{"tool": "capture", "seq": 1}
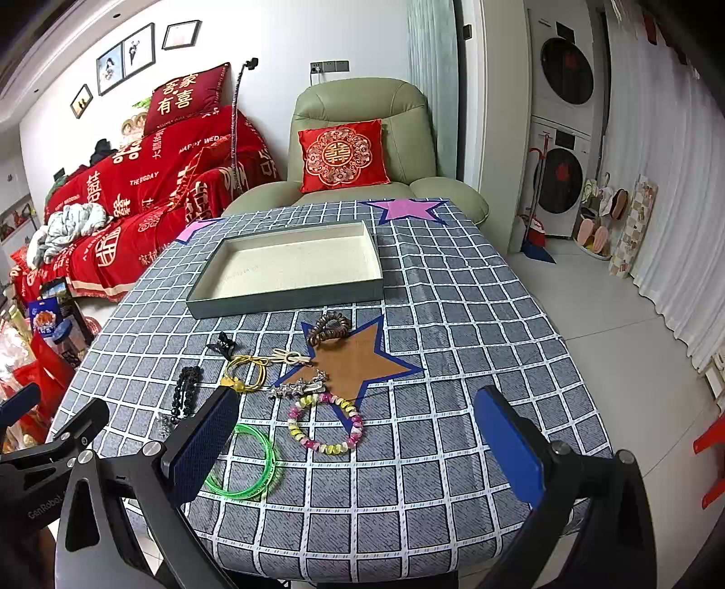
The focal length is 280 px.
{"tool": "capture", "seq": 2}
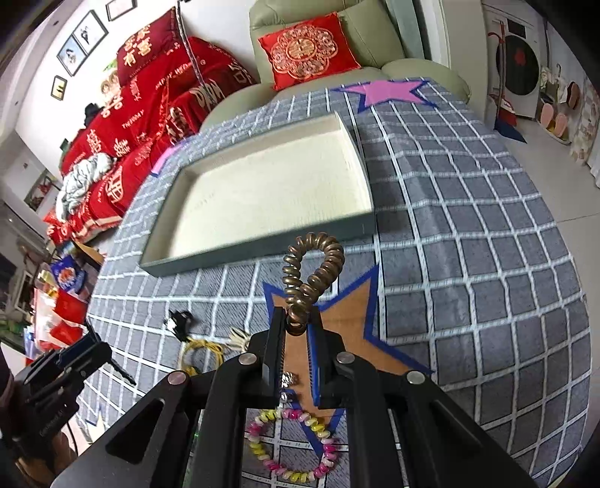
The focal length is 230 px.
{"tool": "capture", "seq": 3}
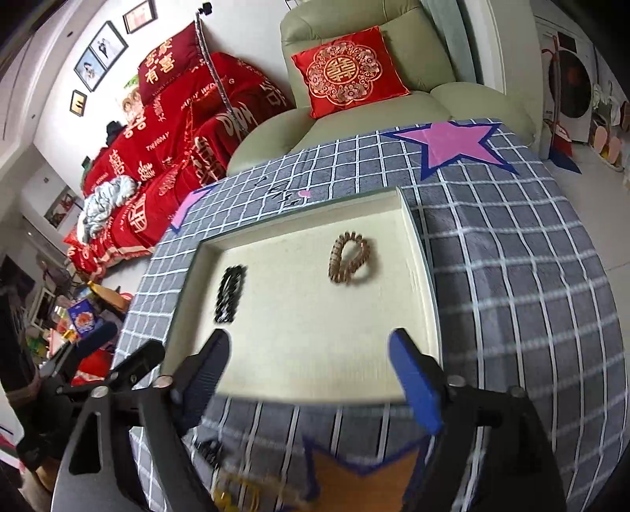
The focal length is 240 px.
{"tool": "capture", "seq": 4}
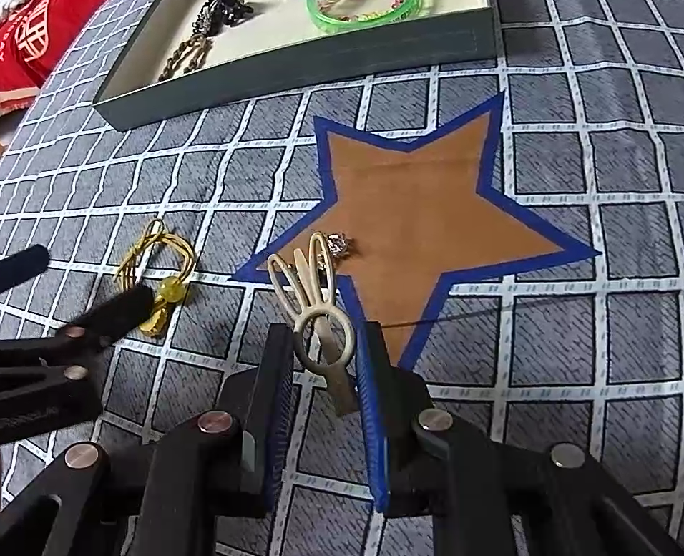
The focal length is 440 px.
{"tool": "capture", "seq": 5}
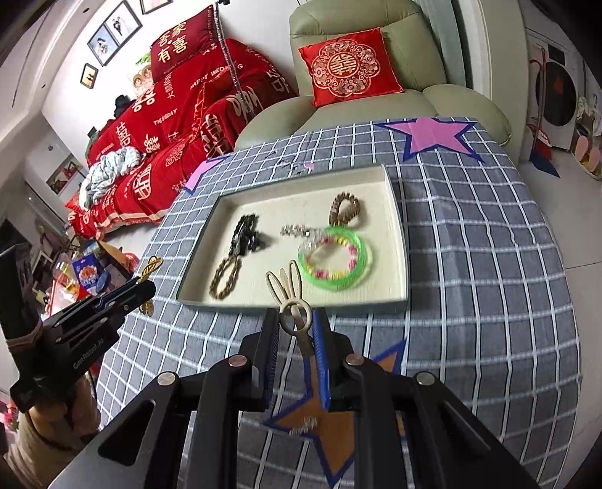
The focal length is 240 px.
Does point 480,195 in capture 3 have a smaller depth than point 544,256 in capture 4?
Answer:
No.
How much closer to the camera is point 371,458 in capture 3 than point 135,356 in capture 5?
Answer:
14.8 cm.
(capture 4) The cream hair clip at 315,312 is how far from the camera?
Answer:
12.8 cm.
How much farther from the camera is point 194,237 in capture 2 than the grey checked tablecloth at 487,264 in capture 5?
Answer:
8.2 cm.
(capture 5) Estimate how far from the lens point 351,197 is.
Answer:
31.1 cm.
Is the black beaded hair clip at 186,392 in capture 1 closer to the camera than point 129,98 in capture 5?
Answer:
Yes.
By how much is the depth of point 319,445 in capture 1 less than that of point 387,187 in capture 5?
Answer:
8.9 cm.
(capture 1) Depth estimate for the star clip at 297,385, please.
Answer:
27.7 cm.
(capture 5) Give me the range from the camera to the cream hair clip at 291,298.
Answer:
12.5 cm.
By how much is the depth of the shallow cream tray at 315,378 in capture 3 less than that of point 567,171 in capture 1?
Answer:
110.7 cm.
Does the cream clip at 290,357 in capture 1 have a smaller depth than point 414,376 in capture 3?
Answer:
No.
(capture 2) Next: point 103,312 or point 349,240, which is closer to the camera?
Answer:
Point 349,240.
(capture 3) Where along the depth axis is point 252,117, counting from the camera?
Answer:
100.6 cm.
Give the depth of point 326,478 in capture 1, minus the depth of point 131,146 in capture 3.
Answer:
-119.2 cm.
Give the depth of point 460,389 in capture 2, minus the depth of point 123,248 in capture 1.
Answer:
-97.2 cm.
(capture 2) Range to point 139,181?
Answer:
110.0 cm.
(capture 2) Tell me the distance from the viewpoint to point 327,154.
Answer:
28.4 cm.
